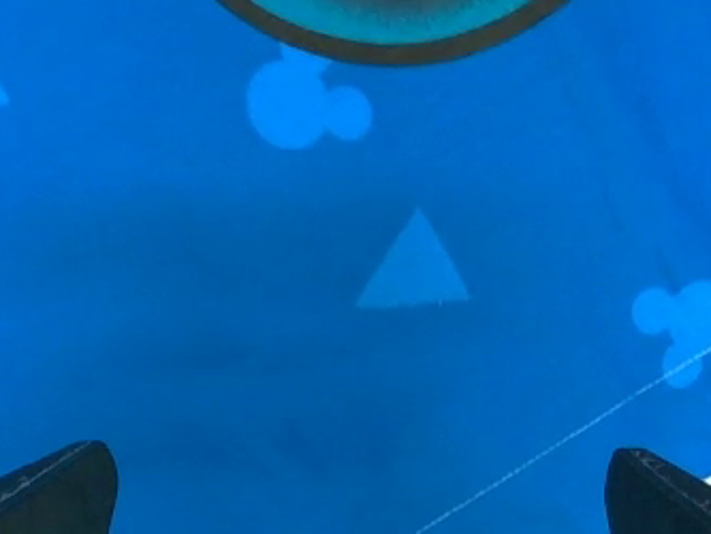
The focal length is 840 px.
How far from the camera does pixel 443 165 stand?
0.252 m

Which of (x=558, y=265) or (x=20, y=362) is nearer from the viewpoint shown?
(x=20, y=362)

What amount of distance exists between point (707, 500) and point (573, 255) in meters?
0.159

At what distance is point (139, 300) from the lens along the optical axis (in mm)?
242

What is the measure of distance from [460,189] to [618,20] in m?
0.070

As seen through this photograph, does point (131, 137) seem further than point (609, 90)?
No

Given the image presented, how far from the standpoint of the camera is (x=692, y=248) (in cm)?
26.8

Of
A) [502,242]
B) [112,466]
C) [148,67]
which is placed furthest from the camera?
[502,242]

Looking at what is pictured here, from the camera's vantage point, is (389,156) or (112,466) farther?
(389,156)

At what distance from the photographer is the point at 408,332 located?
0.255 meters

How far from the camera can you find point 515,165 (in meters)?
0.256

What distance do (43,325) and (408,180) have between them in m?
0.113

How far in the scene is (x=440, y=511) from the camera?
0.862 ft

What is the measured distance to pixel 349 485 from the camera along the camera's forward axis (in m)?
0.256

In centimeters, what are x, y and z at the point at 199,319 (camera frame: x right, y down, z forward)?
(-4.5, 1.6, 24.5)

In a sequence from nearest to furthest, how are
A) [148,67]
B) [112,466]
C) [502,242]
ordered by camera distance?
[112,466]
[148,67]
[502,242]

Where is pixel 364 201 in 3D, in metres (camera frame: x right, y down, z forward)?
(0.003, -0.019, 0.249)

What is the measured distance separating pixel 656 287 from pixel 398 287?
85mm

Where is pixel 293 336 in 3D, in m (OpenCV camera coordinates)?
(-0.018, 0.021, 0.249)

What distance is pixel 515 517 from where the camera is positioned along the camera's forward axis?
10.52 inches

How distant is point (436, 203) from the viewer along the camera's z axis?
0.830ft

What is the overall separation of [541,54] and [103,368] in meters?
0.158

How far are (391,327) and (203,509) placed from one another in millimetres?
80
